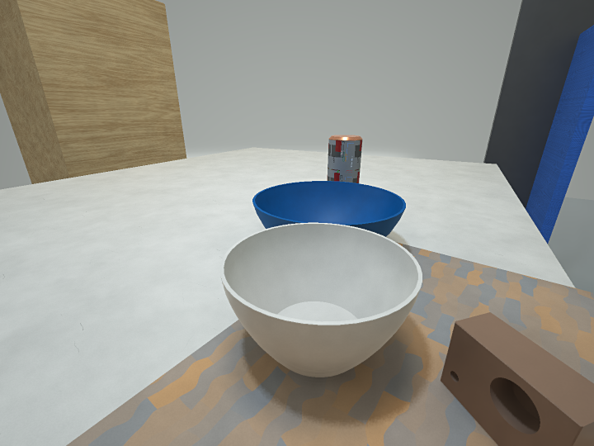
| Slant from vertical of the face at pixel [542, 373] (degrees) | 90 |
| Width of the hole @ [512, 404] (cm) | 2.5 |
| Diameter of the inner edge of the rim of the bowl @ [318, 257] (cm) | 13.2 |
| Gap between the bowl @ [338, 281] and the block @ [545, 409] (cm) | 2.5 |
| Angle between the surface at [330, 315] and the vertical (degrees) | 90 |
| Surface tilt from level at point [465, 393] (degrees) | 90 |
